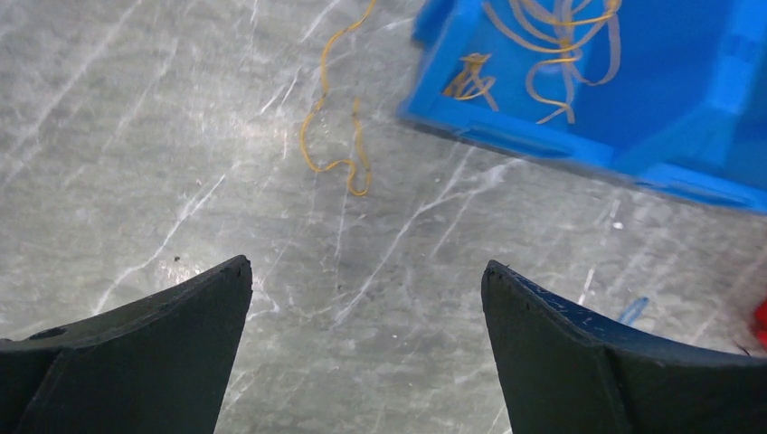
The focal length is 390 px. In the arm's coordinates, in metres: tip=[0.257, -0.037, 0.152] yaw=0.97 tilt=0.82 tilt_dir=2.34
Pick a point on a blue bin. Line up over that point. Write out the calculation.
Blue bin: at (667, 128)
Where the gripper would land: (335, 225)
Error right in the image ≈ 0.177 m
Error up in the image ≈ 0.063 m
Image right, in the arm's axes = (cos(yaw), sin(yaw)) = (cos(0.97), sin(0.97)) = (0.565, 0.825)
Image up, in the arm's axes = (-sin(yaw), cos(yaw)) = (-0.825, 0.565)
Move = error right × image right + error up × image up = 0.177 × (0.565, 0.825) + 0.063 × (-0.825, 0.565) = (0.048, 0.182) m
New position = tip + move = (0.257, -0.037) + (0.048, 0.182) = (0.305, 0.145) m
Length of the move = √(0.048² + 0.182²) = 0.188 m
Lined up already (within 0.02 m)? 0.188 ≥ 0.02, so no
